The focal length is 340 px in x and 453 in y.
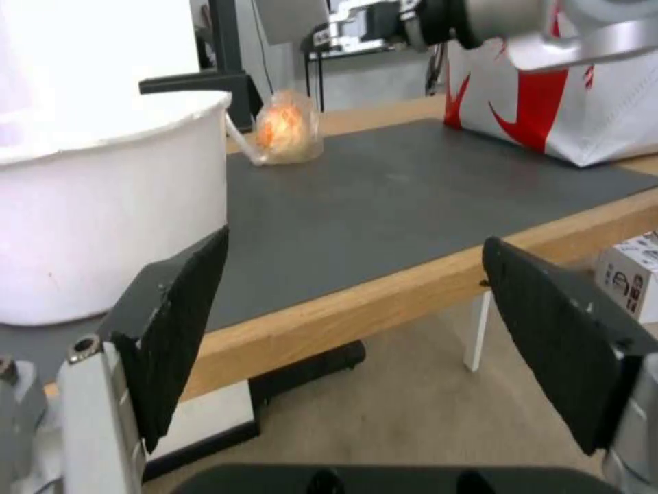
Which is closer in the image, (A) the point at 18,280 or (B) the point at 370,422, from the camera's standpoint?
(A) the point at 18,280

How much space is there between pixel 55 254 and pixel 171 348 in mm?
163

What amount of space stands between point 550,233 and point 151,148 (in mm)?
308

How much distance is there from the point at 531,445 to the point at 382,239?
1008 mm

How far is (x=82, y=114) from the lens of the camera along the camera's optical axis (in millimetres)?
343

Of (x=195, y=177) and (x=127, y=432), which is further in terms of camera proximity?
(x=195, y=177)

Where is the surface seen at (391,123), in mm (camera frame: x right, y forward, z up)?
(123, 646, 179)

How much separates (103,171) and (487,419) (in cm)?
118.2

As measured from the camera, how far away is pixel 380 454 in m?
1.021

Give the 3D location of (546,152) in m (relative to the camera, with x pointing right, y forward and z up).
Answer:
(0.269, 0.408, 0.088)

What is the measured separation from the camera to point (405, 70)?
3.350m

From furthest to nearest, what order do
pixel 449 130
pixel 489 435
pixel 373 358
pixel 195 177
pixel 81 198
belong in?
1. pixel 373 358
2. pixel 489 435
3. pixel 449 130
4. pixel 195 177
5. pixel 81 198

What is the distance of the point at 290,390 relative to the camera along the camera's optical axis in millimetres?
1242

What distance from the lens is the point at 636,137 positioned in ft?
1.240

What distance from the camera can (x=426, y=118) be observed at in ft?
2.179

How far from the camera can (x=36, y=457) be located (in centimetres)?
6.7

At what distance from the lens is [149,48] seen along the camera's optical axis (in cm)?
70.7

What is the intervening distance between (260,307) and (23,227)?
0.138 metres

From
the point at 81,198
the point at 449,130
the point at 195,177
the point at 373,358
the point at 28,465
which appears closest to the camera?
the point at 28,465

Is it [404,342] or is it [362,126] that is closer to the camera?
[362,126]

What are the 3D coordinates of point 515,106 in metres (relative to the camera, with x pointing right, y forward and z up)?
(0.242, 0.430, 0.137)

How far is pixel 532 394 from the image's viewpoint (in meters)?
1.132

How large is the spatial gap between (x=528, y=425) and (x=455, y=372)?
259 mm
